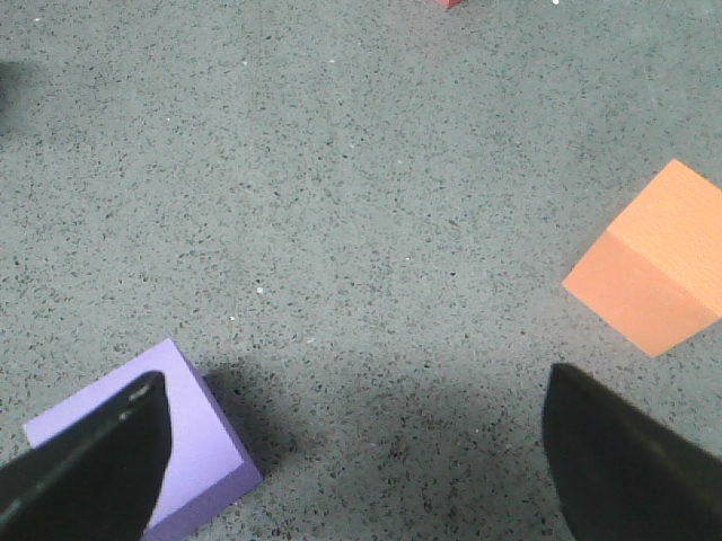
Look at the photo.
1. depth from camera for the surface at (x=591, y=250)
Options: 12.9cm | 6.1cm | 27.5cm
27.5cm
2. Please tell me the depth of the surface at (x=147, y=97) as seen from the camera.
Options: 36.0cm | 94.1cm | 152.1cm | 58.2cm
36.0cm
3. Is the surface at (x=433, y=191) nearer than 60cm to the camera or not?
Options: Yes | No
Yes
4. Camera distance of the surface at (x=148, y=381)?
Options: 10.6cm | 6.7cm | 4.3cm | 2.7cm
10.6cm
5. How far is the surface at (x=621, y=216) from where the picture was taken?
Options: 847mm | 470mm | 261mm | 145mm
261mm
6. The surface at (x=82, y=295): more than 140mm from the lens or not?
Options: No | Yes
Yes
